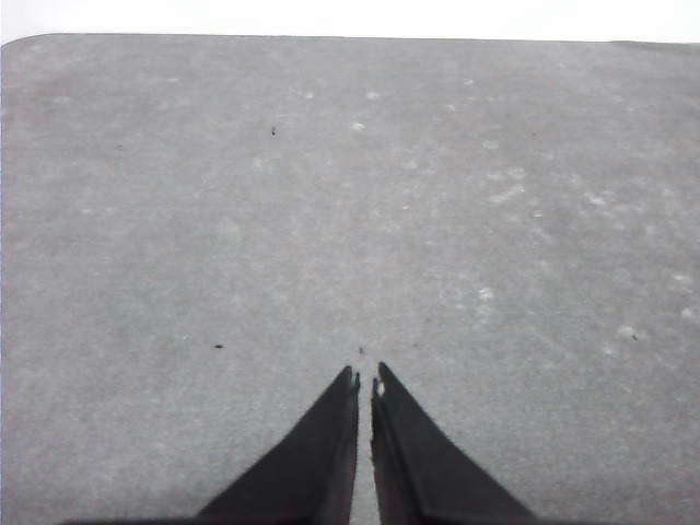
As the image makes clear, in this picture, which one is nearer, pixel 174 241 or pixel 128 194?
pixel 174 241

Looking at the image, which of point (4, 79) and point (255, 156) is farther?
point (4, 79)

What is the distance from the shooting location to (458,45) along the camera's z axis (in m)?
0.665

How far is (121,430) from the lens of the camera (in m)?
0.220

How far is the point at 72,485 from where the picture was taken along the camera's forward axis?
20.0cm

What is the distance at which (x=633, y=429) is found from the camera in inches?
9.05

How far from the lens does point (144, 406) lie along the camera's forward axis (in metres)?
0.229

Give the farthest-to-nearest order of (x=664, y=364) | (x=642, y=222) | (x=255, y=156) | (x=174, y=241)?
(x=255, y=156), (x=642, y=222), (x=174, y=241), (x=664, y=364)

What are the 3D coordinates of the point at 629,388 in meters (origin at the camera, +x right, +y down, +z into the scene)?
(0.131, 0.063, 0.247)

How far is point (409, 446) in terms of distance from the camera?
8.7cm

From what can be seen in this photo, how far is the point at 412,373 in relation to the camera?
0.249 m

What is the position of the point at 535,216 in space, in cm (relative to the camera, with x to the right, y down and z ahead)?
(12.4, -3.3, 36.2)

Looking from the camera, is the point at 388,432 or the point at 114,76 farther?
the point at 114,76

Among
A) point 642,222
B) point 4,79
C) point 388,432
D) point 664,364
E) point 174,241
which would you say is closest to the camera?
point 388,432

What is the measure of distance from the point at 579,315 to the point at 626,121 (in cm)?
29.8

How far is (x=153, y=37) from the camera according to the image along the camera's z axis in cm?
64.7

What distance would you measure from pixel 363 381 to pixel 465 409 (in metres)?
0.133

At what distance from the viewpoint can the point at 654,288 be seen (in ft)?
1.000

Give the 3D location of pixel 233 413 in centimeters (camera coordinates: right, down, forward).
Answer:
(-6.0, 7.0, 22.8)

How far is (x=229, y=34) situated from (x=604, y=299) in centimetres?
59.0

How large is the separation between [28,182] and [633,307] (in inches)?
16.67

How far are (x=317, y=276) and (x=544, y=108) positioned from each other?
339 millimetres

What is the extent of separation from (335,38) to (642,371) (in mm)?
574
